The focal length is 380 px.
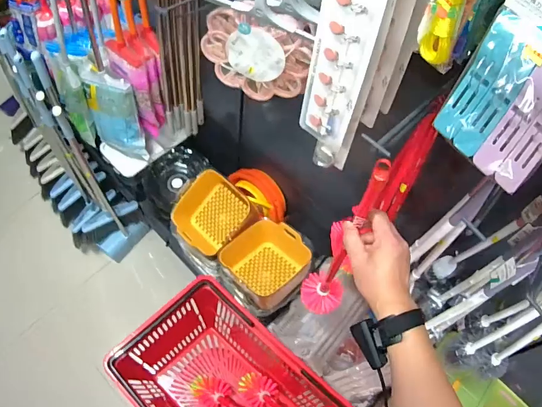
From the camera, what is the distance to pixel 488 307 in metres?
0.79

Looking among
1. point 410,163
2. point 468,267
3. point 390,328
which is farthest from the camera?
point 468,267

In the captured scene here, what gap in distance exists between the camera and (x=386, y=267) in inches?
17.72

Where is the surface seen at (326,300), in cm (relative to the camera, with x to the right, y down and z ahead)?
(12.0, 20.7, 77.5)

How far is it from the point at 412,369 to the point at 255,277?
34.12 inches

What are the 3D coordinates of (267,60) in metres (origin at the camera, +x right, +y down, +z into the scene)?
(-0.006, -0.341, 0.850)

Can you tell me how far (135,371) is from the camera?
81.2cm

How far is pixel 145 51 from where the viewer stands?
104.2 centimetres

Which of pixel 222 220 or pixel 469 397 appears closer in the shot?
pixel 469 397

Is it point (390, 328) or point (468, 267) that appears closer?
point (390, 328)

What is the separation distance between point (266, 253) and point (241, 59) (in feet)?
2.09

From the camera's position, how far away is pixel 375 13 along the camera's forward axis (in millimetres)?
396

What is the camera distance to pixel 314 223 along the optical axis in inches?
55.03

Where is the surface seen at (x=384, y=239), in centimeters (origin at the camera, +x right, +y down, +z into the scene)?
(14.4, 4.5, 45.9)

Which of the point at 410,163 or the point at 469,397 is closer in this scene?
the point at 410,163

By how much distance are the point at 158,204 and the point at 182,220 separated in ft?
0.47

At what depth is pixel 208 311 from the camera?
93.5 cm

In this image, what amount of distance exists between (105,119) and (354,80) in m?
1.08

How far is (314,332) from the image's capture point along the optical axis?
44.80 inches

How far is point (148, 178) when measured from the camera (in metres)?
1.33

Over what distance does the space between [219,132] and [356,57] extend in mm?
996

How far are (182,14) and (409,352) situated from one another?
890mm

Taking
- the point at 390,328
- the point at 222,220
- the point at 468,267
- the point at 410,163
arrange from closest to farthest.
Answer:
the point at 390,328 → the point at 410,163 → the point at 468,267 → the point at 222,220
